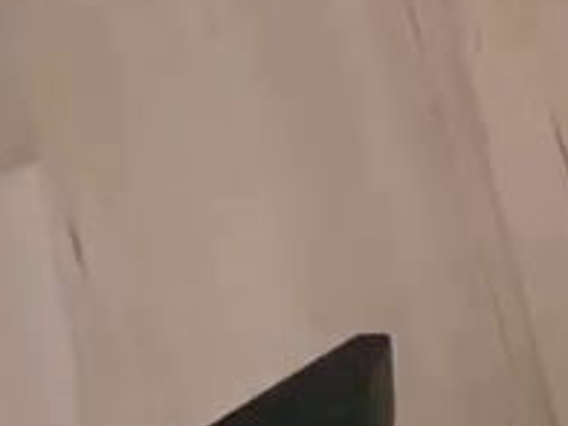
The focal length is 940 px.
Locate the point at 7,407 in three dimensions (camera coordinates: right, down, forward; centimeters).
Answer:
(-5.4, 3.9, 21.0)

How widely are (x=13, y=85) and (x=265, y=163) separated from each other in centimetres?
6.0

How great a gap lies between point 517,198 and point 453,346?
1.21 inches

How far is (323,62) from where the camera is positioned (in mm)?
195

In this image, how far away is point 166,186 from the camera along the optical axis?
203 millimetres

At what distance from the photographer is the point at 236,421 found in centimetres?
8.4

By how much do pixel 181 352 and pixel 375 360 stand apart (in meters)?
0.103

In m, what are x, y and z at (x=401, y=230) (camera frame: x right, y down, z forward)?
(0.023, 0.003, 0.184)

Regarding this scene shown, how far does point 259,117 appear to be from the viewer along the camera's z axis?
0.198 meters

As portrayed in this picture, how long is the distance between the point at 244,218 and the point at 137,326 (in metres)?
0.030

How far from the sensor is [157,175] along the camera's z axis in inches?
8.05

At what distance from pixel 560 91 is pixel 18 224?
0.115m

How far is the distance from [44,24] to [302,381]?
0.483 ft

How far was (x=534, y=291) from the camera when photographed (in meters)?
0.172

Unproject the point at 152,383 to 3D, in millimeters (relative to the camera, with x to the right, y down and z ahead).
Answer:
(-25, 34, 199)

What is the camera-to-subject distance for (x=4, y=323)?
0.697 ft

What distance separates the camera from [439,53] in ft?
0.609

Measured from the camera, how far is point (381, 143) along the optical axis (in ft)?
0.616
